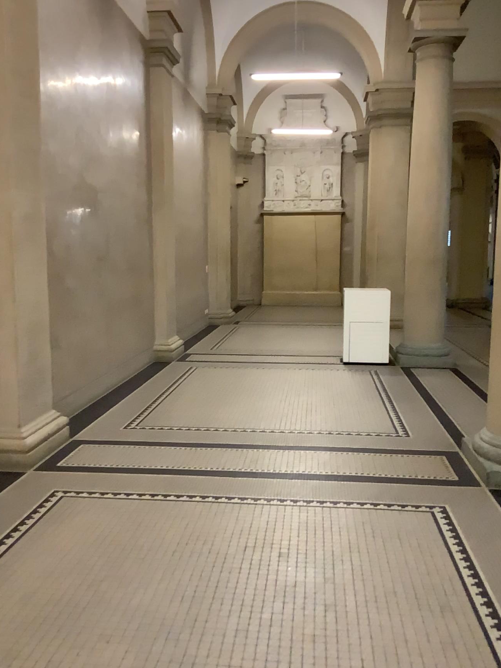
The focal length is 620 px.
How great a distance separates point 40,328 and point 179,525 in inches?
80.3

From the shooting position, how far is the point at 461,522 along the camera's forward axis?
3.40 m

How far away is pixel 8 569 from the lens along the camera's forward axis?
2944mm

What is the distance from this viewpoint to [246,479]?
4.07m

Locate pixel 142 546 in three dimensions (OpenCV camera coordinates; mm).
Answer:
(-554, 1084, 3162)

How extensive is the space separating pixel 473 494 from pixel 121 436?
266 cm

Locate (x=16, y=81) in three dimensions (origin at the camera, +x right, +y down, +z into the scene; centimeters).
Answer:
(-161, -174, 424)

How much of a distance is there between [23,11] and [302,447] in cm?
369

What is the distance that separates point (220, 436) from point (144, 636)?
2.52 m

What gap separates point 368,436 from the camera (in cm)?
487

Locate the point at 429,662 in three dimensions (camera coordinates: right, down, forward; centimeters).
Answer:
(66, 121, 228)

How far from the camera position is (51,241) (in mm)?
4776

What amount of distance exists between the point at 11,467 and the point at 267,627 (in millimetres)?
2499

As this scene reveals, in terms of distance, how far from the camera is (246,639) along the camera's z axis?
241 centimetres

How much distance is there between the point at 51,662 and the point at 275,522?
1447 mm

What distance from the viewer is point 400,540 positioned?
10.5 feet

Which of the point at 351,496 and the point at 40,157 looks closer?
the point at 351,496

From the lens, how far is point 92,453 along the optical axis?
457 centimetres

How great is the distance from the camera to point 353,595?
2.71m
